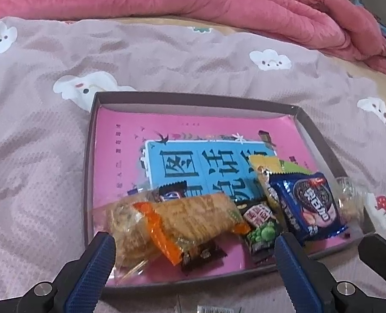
Which sits further from the lens, the orange cracker pack at (190, 220) or the green pack at (260, 230)?
=> The green pack.
Which sits further from the lens, the blue Oreo pack at (308, 211) or the grey tray at (195, 100)?
=> The grey tray.
Which sits further from the lens, the surface at (368, 8) or the surface at (124, 178)?
=> The surface at (368, 8).
Which sits further from the lens, the surface at (264, 237) or the surface at (166, 54)?
=> The surface at (166, 54).
